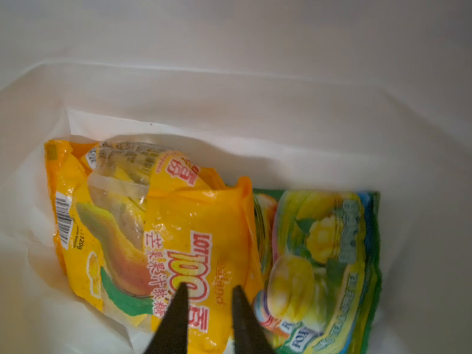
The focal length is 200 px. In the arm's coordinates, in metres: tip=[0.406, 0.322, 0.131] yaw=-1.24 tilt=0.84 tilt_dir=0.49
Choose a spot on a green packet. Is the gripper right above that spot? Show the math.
Green packet: pixel (320, 257)
Where the gripper would land: (227, 286)
Offset right in the picture ≈ 0.060 m
Offset up in the picture ≈ 0.015 m
Picture right, in the arm's axes = (cos(yaw), sin(yaw)) = (cos(-1.24), sin(-1.24)) = (0.325, -0.946)
Picture up, in the arm's axes = (-sin(yaw), cos(yaw)) = (0.946, 0.325)
Move = offset right × picture right + offset up × picture up = 0.060 × (0.325, -0.946) + 0.015 × (0.946, 0.325) = (0.034, -0.052) m
Goal = tip + move = (0.406, 0.322) + (0.034, -0.052) = (0.440, 0.270) m
Length of the move = √(0.034² + (-0.052)²) = 0.062 m
Lined up (within 0.02 m)? 0.062 ≥ 0.02, so no
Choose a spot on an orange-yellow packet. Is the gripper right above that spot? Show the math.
Orange-yellow packet: pixel (156, 235)
Where the gripper would land: (227, 286)
Offset right in the picture ≈ -0.046 m
Offset up in the picture ≈ 0.029 m
Picture right, in the arm's axes = (cos(yaw), sin(yaw)) = (cos(-1.24), sin(-1.24)) = (0.325, -0.946)
Picture up, in the arm's axes = (-sin(yaw), cos(yaw)) = (0.946, 0.325)
Move = offset right × picture right + offset up × picture up = -0.046 × (0.325, -0.946) + 0.029 × (0.946, 0.325) = (0.012, 0.053) m
Goal = tip + move = (0.406, 0.322) + (0.012, 0.053) = (0.418, 0.375) m
Length of the move = √(0.012² + 0.053²) = 0.054 m
Lined up (within 0.02 m)? 0.054 ≥ 0.02, so no
